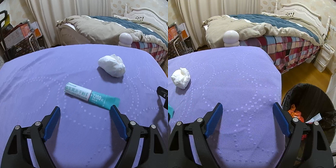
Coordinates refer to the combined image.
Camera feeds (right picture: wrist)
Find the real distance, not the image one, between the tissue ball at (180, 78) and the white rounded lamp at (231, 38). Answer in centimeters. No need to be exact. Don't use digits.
twenty centimetres
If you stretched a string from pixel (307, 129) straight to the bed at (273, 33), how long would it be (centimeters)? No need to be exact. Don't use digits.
forty-three centimetres
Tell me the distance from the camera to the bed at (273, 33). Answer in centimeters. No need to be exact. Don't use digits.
thirty-five centimetres
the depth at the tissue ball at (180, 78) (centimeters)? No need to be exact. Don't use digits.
eleven centimetres
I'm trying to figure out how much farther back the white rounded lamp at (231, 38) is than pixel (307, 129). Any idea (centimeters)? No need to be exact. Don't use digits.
seventeen centimetres
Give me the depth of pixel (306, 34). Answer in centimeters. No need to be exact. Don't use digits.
fifty-one centimetres
